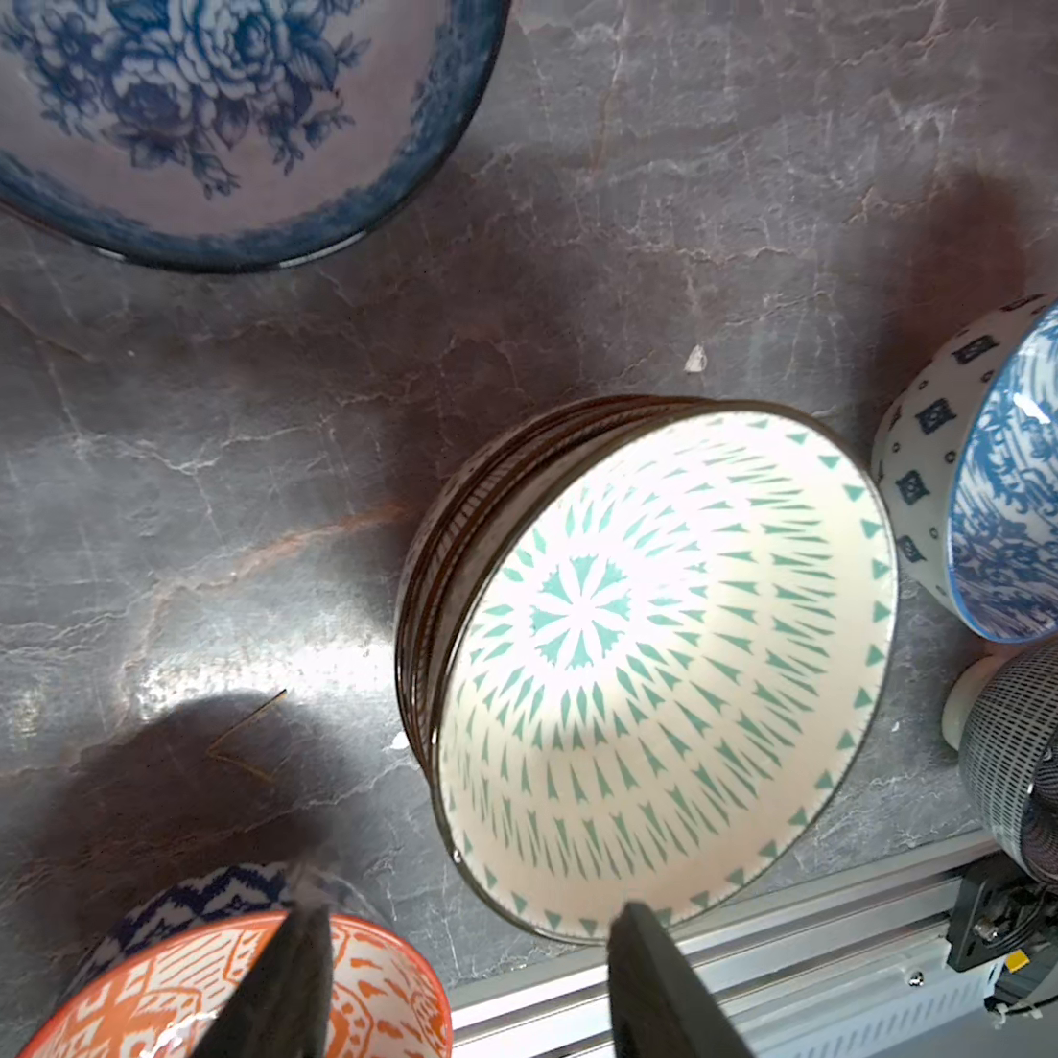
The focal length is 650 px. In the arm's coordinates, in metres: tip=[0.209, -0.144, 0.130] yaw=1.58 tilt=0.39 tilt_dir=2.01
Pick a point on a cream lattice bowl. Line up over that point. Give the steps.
Cream lattice bowl: at (638, 709)
Where the gripper would land: (331, 628)
Offset right in the picture ≈ 0.081 m
Offset up in the picture ≈ -0.018 m
Picture right, in the arm's axes = (cos(yaw), sin(yaw)) = (cos(1.58), sin(1.58)) = (-0.009, 1.000)
Picture up, in the arm's axes = (-sin(yaw), cos(yaw)) = (-1.000, -0.009)
Move = offset right * picture right + offset up * picture up = 0.081 * (-0.009, 1.000) + (-0.018) * (-1.000, -0.009) = (0.017, 0.081) m
Target = tip + move = (0.209, -0.144) + (0.017, 0.081) = (0.226, -0.063) m
Length of the move = sqrt(0.017^2 + 0.081^2) = 0.083 m
Already lined up (within 0.02 m)? 0.083 >= 0.02, so no
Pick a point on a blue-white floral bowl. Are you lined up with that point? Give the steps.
Blue-white floral bowl: at (1027, 437)
Where the gripper would land: (331, 628)
Offset right in the picture ≈ 0.282 m
Offset up in the picture ≈ 0.043 m
Picture right, in the arm's axes = (cos(yaw), sin(yaw)) = (cos(1.58), sin(1.58)) = (-0.009, 1.000)
Picture up, in the arm's axes = (-sin(yaw), cos(yaw)) = (-1.000, -0.009)
Move = offset right * picture right + offset up * picture up = 0.282 * (-0.009, 1.000) + 0.043 * (-1.000, -0.009) = (-0.046, 0.282) m
Target = tip + move = (0.209, -0.144) + (-0.046, 0.282) = (0.163, 0.138) m
Length of the move = sqrt((-0.046)^2 + 0.282^2) = 0.286 m
Lined up (within 0.02 m)? 0.286 >= 0.02, so no
